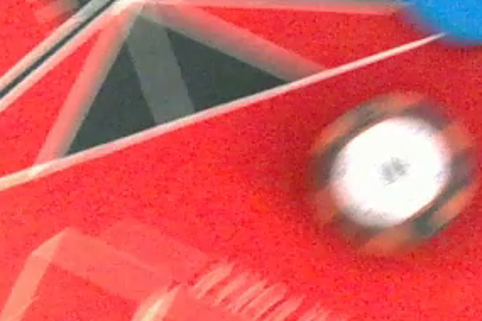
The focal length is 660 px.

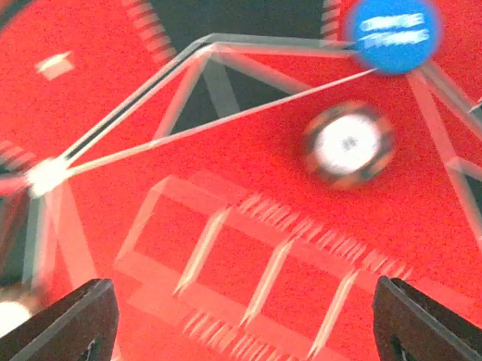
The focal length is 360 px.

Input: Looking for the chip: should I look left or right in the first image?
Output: right
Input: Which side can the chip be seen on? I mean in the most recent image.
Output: right
